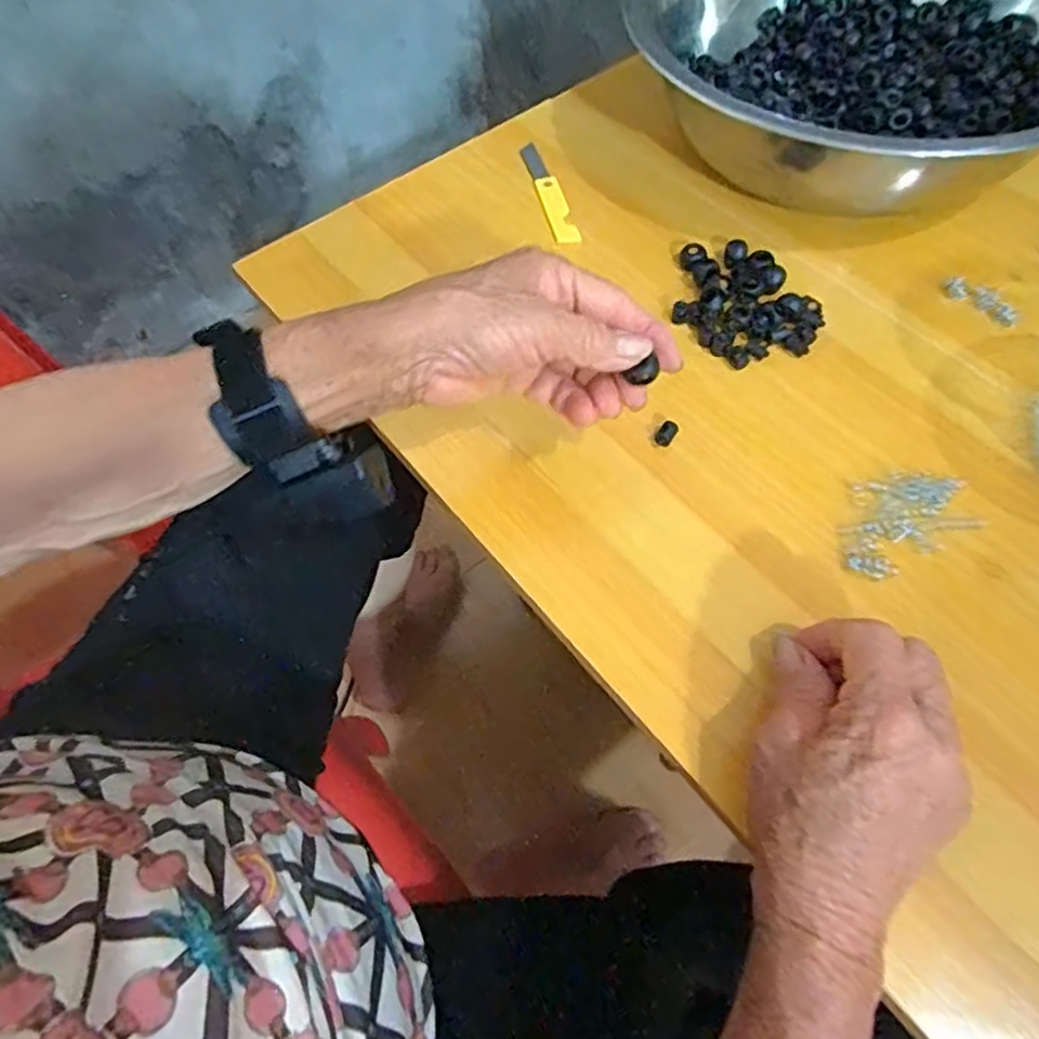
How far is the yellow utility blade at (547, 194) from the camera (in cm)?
50.6
